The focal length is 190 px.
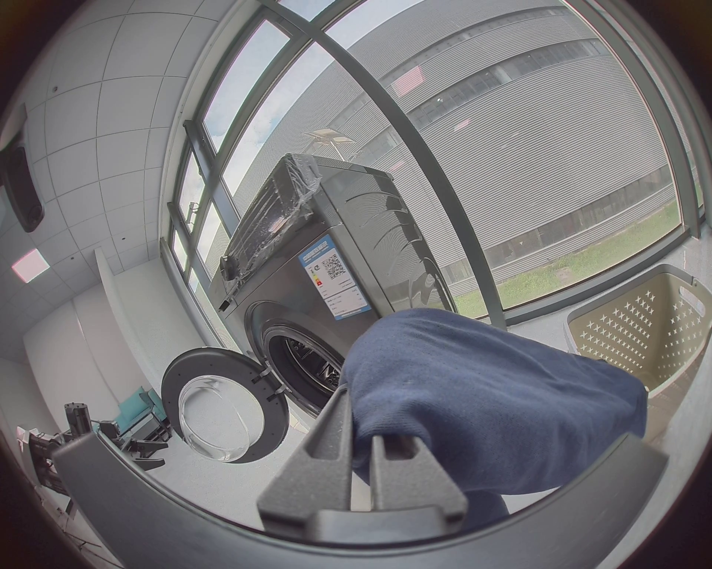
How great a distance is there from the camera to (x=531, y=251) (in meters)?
0.70

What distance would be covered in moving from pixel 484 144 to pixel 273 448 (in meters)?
1.46

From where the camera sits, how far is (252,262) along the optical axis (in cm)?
31.7

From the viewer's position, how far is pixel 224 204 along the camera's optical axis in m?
1.45

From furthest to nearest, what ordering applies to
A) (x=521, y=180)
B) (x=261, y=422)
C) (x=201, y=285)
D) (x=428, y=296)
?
(x=201, y=285), (x=521, y=180), (x=261, y=422), (x=428, y=296)

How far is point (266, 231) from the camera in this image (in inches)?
10.48

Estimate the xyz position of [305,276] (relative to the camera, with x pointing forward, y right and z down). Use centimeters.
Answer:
(27.5, -7.4, -1.0)

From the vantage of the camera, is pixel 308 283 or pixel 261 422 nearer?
pixel 308 283

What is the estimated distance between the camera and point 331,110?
2.718 feet

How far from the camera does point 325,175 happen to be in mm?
250

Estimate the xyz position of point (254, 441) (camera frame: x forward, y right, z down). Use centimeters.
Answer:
(47.7, -33.7, 52.1)

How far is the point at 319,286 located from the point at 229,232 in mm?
1612

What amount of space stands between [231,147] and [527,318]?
2348mm

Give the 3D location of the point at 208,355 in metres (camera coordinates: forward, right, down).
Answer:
(0.473, -0.446, 0.218)

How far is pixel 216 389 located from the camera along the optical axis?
442mm

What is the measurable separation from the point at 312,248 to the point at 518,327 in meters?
1.01

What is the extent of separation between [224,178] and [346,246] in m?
1.99

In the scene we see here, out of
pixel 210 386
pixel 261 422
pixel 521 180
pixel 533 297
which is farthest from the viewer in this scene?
pixel 533 297

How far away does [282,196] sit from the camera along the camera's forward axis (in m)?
0.23

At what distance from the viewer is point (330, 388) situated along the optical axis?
22.44 inches

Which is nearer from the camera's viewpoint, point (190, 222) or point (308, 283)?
point (308, 283)

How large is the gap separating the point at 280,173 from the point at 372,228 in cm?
15.9
